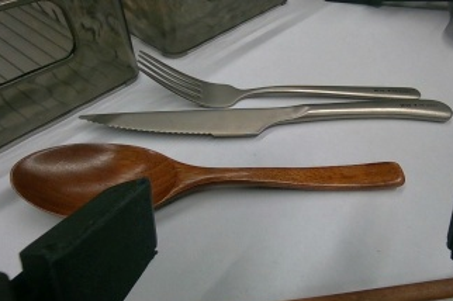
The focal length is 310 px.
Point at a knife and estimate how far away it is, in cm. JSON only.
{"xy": [217, 123], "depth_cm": 17.6}
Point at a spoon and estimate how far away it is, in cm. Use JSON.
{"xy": [62, 175], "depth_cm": 12.8}
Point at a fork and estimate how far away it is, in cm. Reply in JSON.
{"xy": [213, 94], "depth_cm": 19.3}
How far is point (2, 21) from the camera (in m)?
0.219
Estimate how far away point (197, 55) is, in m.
0.222
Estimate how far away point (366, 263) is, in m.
0.137
